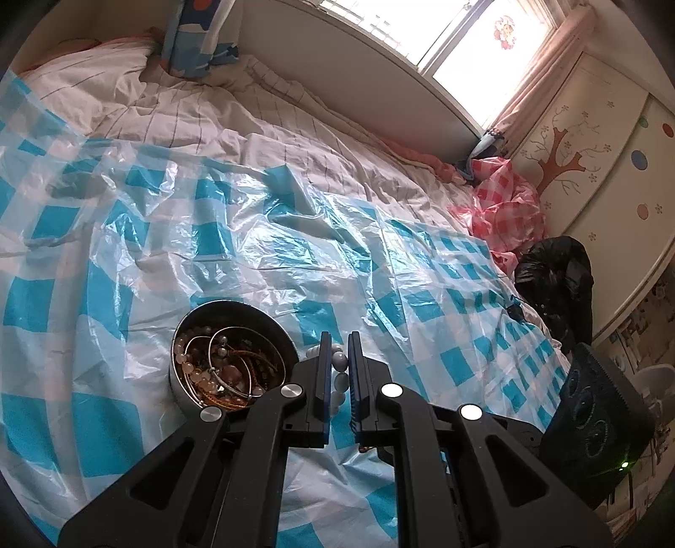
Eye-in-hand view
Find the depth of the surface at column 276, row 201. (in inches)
about 15.8 inches

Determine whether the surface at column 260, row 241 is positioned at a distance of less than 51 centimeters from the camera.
yep

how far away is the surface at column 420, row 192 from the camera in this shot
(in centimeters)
about 86.7 centimeters

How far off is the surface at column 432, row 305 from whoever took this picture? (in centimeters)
about 39.9 centimeters

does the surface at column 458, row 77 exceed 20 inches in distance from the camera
yep

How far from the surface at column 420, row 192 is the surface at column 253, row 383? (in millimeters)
about 865 millimeters

